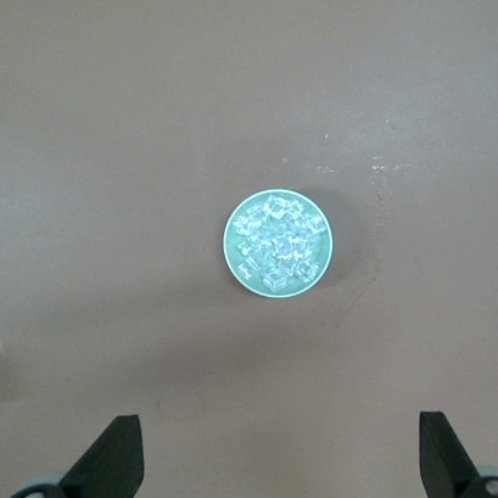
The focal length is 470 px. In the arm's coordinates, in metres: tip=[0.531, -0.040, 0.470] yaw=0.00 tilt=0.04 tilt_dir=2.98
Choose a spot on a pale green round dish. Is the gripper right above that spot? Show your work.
Pale green round dish: pixel (235, 264)
Going straight down, the gripper lands at: (314, 260)
Error right in the picture: about -0.098 m
Error up in the picture: about -0.004 m
Picture right, in the arm's axes = (cos(yaw), sin(yaw)) = (cos(0.00), sin(0.00)) = (1.000, 0.000)
Picture up, in the arm's axes = (-sin(yaw), cos(yaw)) = (0.000, 1.000)
Move = error right * picture right + error up * picture up = -0.098 * (1.000, 0.000) + (-0.004) * (0.000, 1.000) = (-0.098, -0.004) m
New position = tip + move = (0.531, -0.040) + (-0.098, -0.004) = (0.433, -0.044) m
Distance to move = sqrt((-0.098)^2 + (-0.004)^2) = 0.098 m
Lined up (within 0.02 m)? 0.098 >= 0.02, so no
